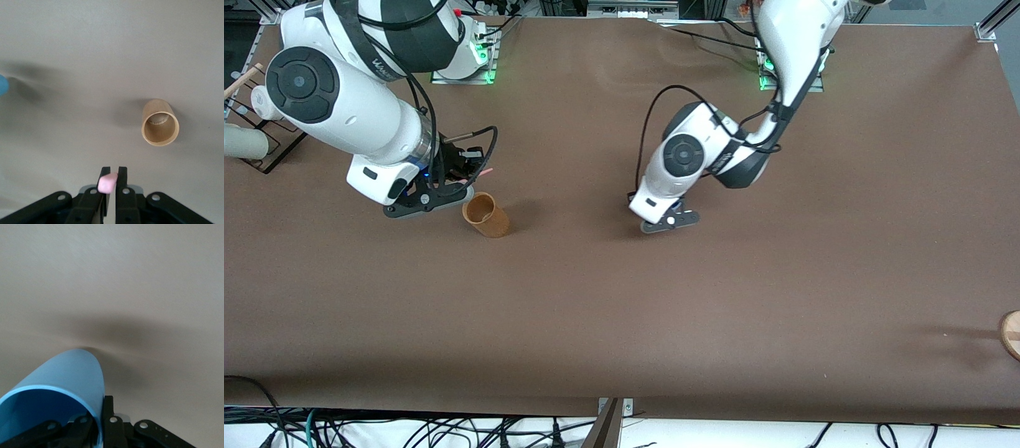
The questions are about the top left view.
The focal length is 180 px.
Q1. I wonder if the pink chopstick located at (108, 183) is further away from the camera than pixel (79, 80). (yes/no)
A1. No

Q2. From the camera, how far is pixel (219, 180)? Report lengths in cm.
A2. 52.6 centimeters

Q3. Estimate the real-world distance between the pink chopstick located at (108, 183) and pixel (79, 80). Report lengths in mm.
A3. 420 millimeters

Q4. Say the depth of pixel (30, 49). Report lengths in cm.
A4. 51.2 centimeters

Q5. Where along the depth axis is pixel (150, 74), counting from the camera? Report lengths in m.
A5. 0.473 meters

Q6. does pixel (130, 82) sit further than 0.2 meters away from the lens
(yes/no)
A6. Yes

